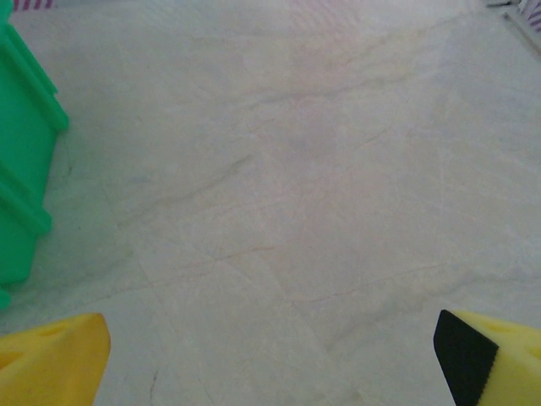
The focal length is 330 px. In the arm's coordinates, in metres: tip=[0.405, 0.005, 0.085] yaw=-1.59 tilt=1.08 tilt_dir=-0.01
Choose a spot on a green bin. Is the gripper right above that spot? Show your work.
Green bin: at (32, 117)
Spot straight below the gripper: (276, 372)
Gap right in the picture ≈ -0.148 m
Gap up in the picture ≈ 0.137 m
Picture right, in the arm's axes = (cos(yaw), sin(yaw)) = (cos(-1.59), sin(-1.59)) = (-0.019, -1.000)
Picture up, in the arm's axes = (-sin(yaw), cos(yaw)) = (1.000, -0.019)
Move = gap right × picture right + gap up × picture up = -0.148 × (-0.019, -1.000) + 0.137 × (1.000, -0.019) = (0.140, 0.145) m
Goal = tip + move = (0.405, 0.005) + (0.140, 0.145) = (0.545, 0.150) m
Distance to move = √(0.140² + 0.145²) = 0.202 m
Lined up (within 0.02 m)? 0.202 ≥ 0.02, so no
